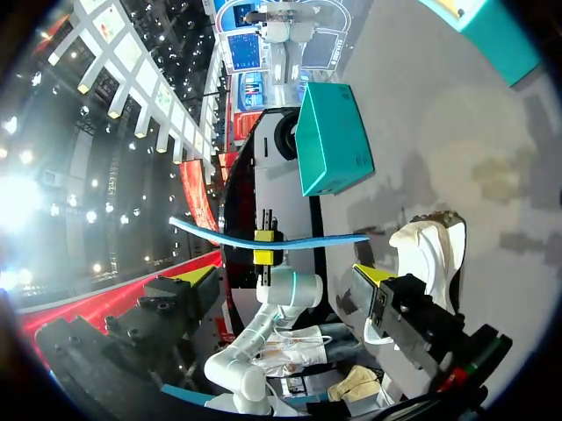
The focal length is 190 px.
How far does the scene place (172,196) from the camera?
614.6 cm

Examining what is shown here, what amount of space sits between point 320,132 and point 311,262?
2.460 metres

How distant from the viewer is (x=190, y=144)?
6.828 metres

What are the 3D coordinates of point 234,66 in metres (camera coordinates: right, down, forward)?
(-1.962, -5.236, 5.565)

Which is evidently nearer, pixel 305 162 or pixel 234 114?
pixel 305 162

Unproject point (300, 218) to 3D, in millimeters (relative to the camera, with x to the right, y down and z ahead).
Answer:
(233, 246, 2775)

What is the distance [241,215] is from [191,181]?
4.623 meters

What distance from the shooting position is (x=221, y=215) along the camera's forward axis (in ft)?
8.891

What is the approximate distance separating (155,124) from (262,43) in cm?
473.2

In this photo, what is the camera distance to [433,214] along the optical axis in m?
0.253

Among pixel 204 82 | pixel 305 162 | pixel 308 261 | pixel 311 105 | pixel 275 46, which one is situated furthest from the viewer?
pixel 204 82

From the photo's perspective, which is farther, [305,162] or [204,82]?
[204,82]

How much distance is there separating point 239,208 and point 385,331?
2.885m

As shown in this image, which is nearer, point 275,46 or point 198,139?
point 275,46

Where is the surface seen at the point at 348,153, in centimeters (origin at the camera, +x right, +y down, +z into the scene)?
(16.2, -12.7, 45.0)

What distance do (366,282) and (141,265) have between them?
6509 millimetres

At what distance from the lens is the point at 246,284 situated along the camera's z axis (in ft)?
8.844

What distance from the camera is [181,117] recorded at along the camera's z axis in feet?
20.655

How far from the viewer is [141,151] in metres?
4.608

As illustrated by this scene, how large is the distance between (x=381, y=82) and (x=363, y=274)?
17.25 inches

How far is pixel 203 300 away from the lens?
8.2 cm

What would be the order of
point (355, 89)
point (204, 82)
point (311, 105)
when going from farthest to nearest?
1. point (204, 82)
2. point (311, 105)
3. point (355, 89)

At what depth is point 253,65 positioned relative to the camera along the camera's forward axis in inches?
221.91
